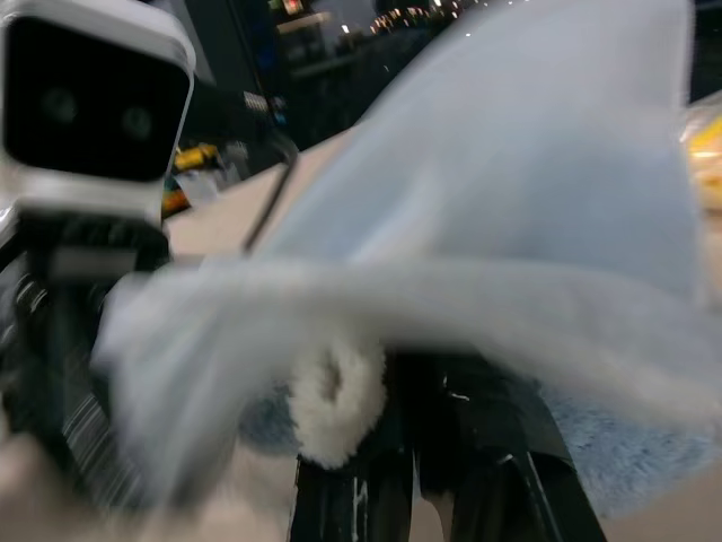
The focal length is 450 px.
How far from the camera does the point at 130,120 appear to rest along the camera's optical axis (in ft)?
0.403

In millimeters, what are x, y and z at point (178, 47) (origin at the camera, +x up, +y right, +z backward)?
(60, -48, -119)

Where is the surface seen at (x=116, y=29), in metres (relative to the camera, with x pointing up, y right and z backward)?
(0.059, -0.059, -0.108)

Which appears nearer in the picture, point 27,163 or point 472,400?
point 472,400

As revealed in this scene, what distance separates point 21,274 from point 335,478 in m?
0.105

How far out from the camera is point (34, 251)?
116mm

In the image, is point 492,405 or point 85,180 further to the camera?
point 85,180

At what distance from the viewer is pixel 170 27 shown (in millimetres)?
120

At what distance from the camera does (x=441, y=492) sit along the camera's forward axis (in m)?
0.062

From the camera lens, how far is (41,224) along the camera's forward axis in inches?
4.72

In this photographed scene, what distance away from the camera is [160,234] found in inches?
5.54

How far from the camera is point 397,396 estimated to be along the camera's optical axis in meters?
0.060

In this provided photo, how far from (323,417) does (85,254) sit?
97 mm

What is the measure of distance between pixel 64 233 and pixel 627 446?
0.463ft

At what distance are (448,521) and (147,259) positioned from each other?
4.26 inches

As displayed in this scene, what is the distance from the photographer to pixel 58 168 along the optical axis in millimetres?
126

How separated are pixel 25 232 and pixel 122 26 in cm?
5.9

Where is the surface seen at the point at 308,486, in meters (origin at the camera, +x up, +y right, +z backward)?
(-0.026, -0.006, -0.054)

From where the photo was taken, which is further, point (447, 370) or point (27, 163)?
point (27, 163)

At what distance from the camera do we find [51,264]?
4.57 inches

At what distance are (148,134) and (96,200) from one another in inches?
1.01
